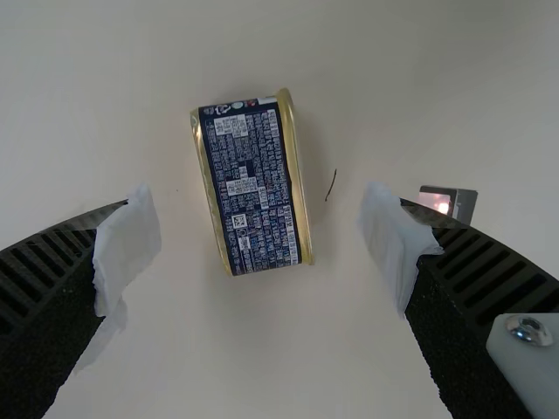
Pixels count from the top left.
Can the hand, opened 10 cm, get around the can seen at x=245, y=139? yes
